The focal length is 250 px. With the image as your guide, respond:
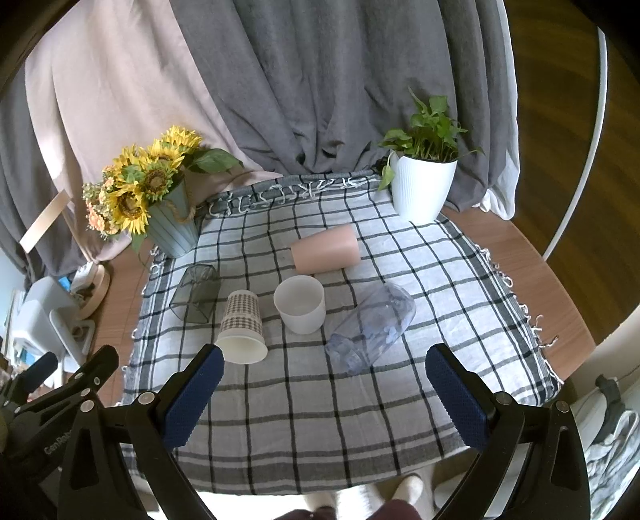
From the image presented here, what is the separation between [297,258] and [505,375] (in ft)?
1.270

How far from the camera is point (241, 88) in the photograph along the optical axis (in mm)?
379

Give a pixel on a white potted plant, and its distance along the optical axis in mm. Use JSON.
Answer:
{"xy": [422, 188], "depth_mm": 440}

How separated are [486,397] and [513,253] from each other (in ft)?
1.783

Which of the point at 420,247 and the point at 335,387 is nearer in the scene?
the point at 335,387

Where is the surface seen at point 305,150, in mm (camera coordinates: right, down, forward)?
(-42, -300, 541)

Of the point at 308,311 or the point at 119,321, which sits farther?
the point at 119,321

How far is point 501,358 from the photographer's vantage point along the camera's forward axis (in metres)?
0.292

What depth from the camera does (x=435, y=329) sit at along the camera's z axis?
1.136 feet

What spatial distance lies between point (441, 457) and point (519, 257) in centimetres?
44.9

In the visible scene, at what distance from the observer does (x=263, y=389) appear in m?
0.311

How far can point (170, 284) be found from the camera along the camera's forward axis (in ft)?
1.498

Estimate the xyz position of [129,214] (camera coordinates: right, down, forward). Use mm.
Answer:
(-346, -107, 330)

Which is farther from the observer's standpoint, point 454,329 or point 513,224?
point 513,224

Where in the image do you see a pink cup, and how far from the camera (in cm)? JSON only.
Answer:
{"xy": [325, 250], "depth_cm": 40.2}

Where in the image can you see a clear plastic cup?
[370,322]

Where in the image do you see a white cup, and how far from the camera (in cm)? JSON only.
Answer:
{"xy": [300, 304], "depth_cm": 32.5}

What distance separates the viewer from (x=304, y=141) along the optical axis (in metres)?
0.524

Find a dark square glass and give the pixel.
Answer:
[195,294]

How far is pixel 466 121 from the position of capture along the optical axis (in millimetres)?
399

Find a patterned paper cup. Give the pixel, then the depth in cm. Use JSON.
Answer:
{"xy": [242, 326], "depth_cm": 30.9}

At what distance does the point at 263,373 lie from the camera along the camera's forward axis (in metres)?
0.327

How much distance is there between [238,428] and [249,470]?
0.063 metres
